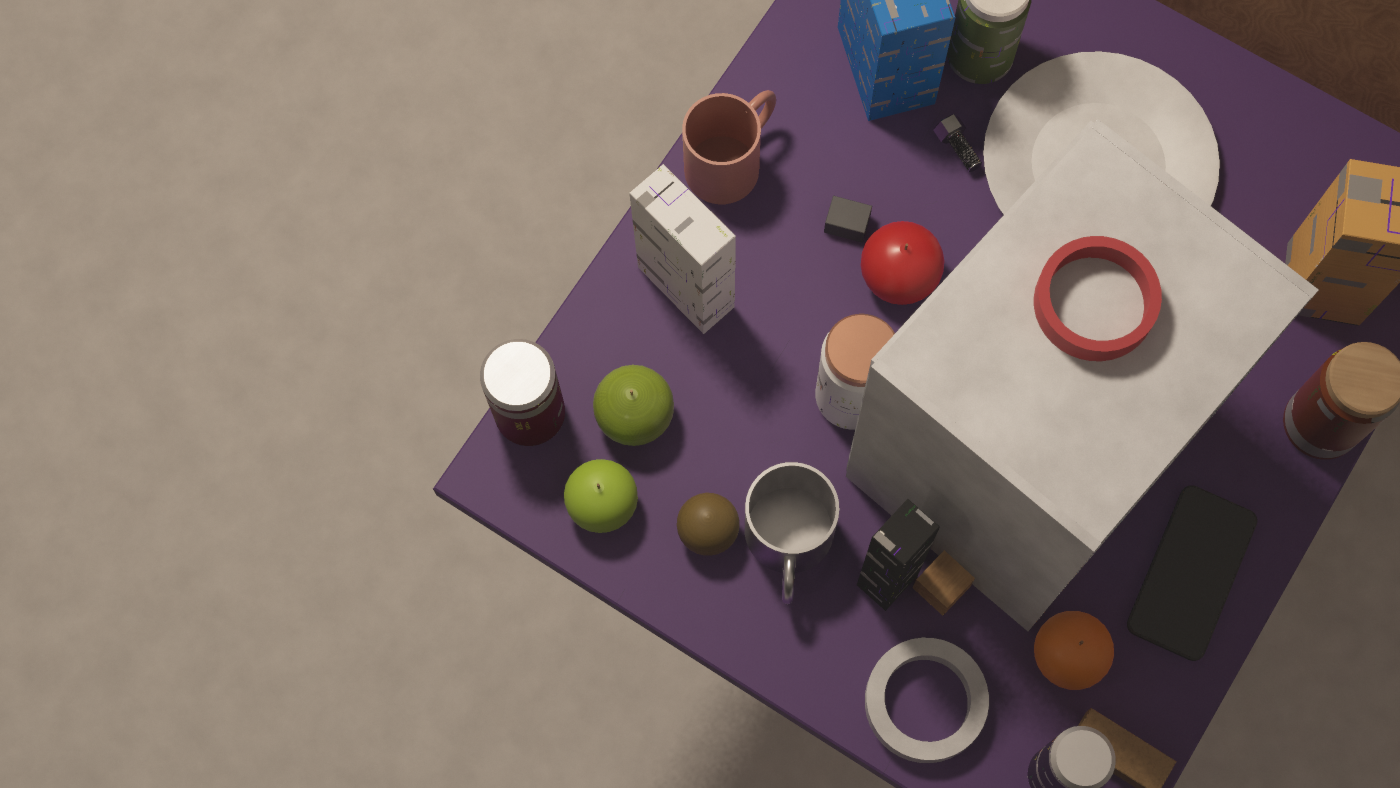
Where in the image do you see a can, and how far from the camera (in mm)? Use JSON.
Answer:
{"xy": [523, 392], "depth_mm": 1703}

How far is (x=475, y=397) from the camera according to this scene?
2715 mm

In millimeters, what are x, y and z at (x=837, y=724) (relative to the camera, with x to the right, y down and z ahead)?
(122, 293, 1737)

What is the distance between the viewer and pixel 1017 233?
1522 millimetres

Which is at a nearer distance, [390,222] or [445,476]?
[445,476]

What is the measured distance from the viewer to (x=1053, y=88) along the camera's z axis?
1905mm

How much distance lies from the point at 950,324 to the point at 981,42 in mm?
439

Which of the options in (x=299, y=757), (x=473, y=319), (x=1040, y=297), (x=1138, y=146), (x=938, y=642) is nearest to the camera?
(x=1040, y=297)

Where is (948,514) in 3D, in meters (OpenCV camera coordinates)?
(0.210, 0.102, 1.652)

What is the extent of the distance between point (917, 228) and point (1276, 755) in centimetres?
112.1

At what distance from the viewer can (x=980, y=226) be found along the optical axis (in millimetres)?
1875

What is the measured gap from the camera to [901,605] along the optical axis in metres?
1.768

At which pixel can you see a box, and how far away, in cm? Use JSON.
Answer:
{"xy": [1131, 753], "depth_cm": 170.1}

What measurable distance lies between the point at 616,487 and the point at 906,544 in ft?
0.952

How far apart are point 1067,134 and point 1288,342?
0.947 ft

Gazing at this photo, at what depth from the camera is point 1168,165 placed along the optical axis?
1.886 metres

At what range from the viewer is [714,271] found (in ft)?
5.627

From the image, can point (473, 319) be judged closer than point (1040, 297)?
No

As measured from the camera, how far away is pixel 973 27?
71.53 inches
